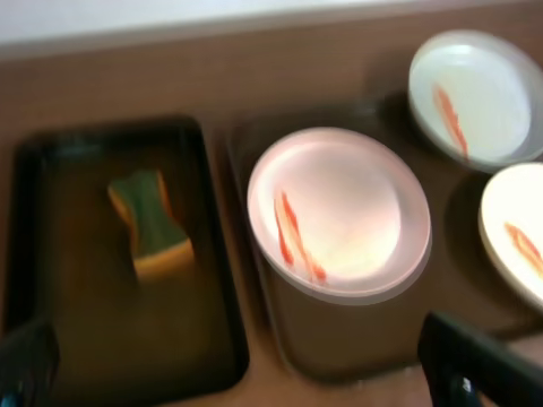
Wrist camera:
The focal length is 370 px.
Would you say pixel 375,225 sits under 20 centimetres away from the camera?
No.
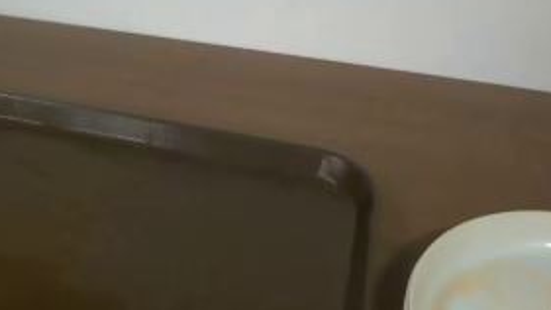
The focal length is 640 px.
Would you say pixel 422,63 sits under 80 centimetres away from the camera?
Yes.
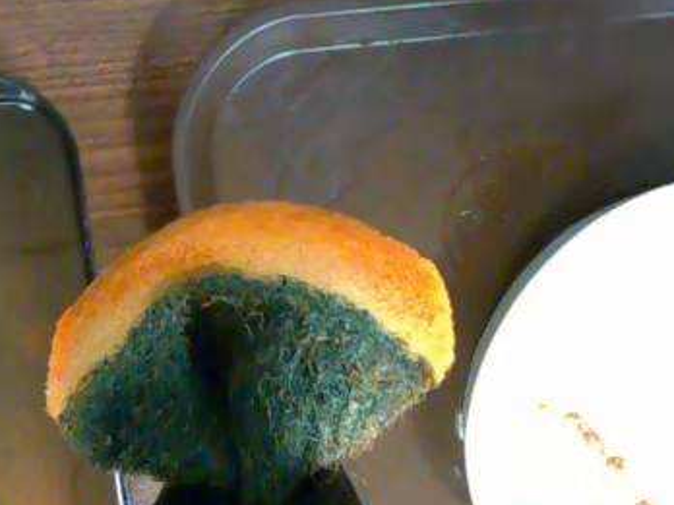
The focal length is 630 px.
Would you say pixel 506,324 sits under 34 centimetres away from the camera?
Yes.
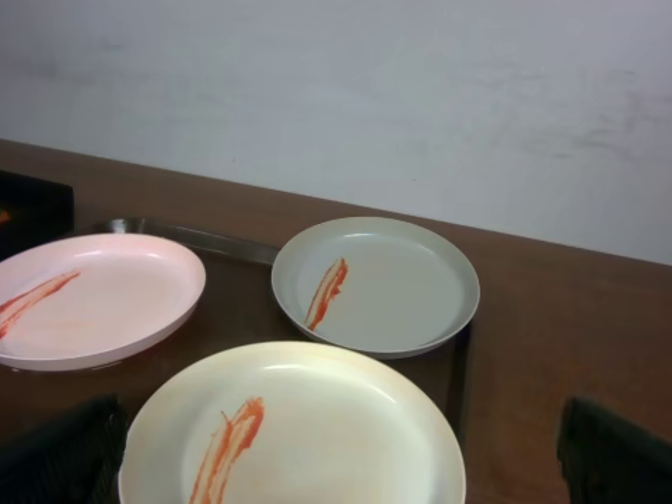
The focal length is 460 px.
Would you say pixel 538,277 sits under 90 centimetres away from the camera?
Yes.
